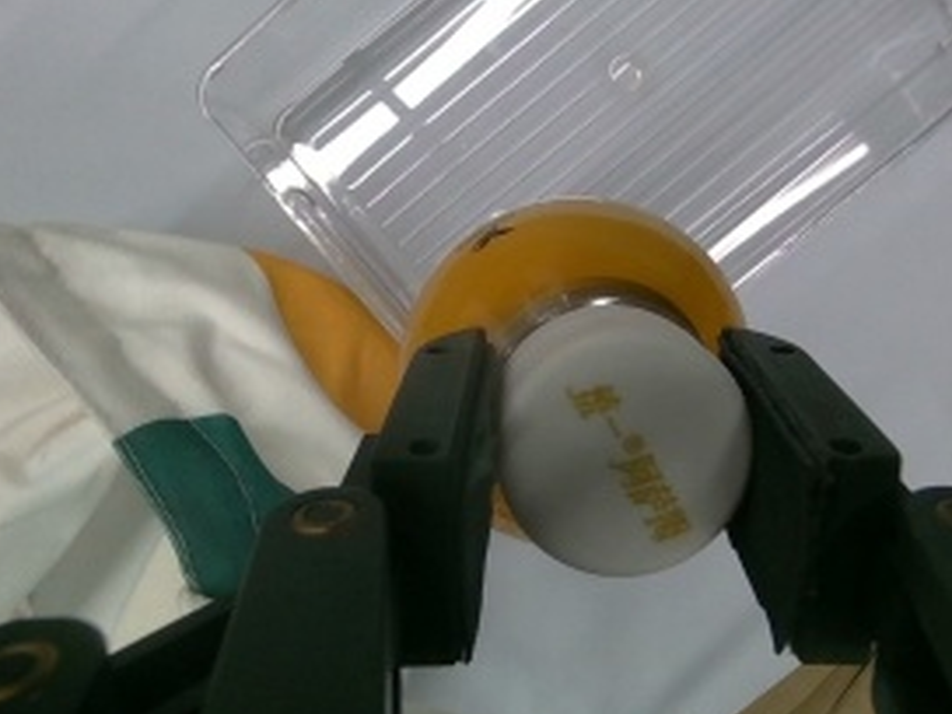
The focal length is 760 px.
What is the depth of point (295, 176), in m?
0.300
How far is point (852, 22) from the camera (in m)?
0.309
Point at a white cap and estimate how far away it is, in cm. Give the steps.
Pixel: (621, 400)
Endpoints: (624, 306), (624, 572)
Size in the image = 572 - 306 = 266 px
Physical size ≈ 3.2 cm
Depth = focal length · physical size / size in the image = 760 · 3.2 / 266 = 9.1 cm
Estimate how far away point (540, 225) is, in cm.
11.4
